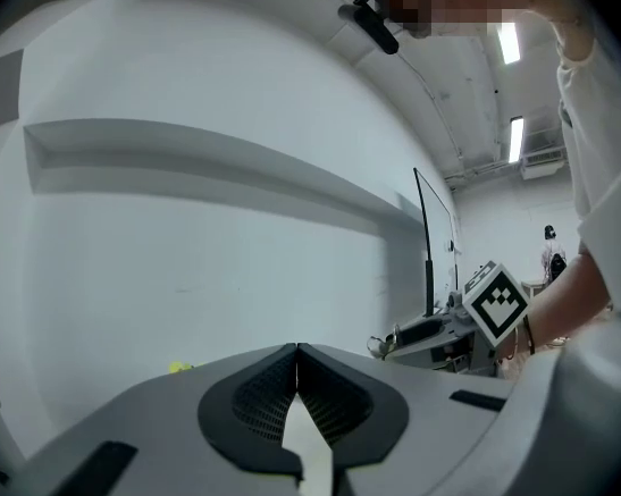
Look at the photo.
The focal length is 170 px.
**Question:** Which of pixel <276, 330> or pixel <395, 259> is the shorter distance from the camera?
a) pixel <395, 259>
b) pixel <276, 330>
**Answer:** b

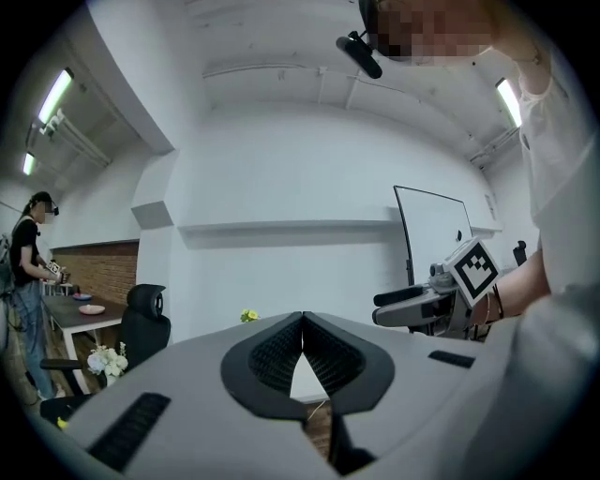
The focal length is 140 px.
**Question:** Which of pixel <264, 212> or pixel <346, 264> is the shorter distance from the camera?
a) pixel <346, 264>
b) pixel <264, 212>
**Answer:** b

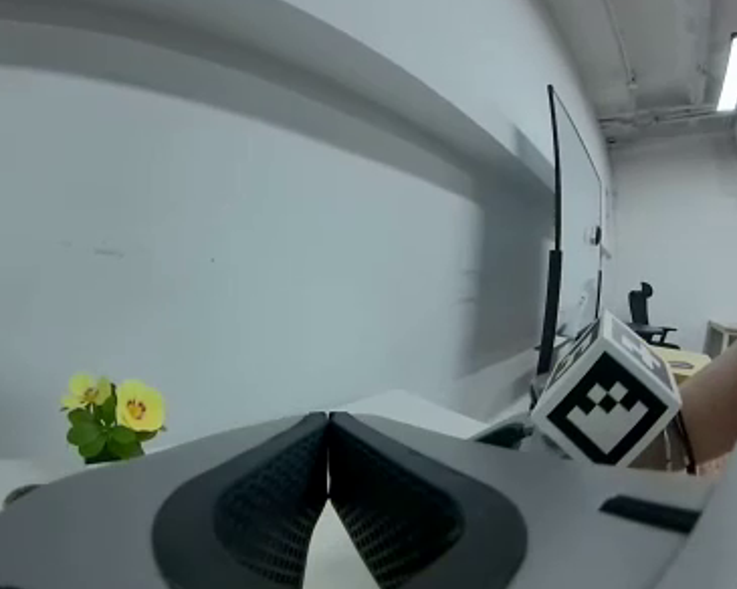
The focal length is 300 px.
**Question:** Which of pixel <425, 49> or pixel <350, 45> is the shorter distance from the camera?
a) pixel <350, 45>
b) pixel <425, 49>
**Answer:** a

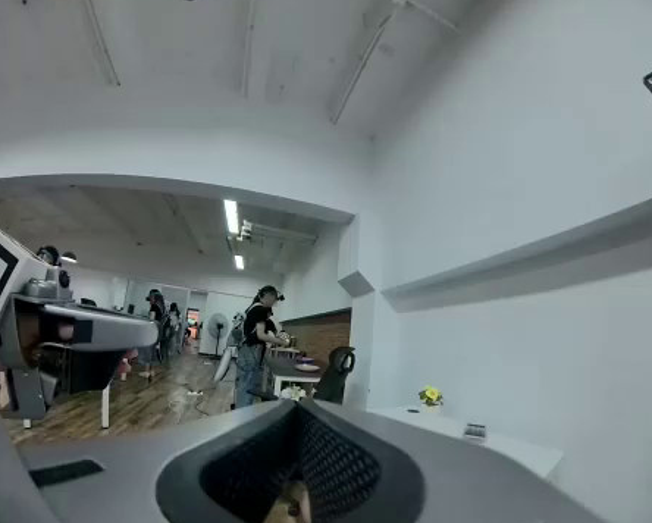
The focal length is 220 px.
**Question:** Which of pixel <335, 254> or pixel <209, 177> is the shorter distance from the camera?
a) pixel <335, 254>
b) pixel <209, 177>
**Answer:** b

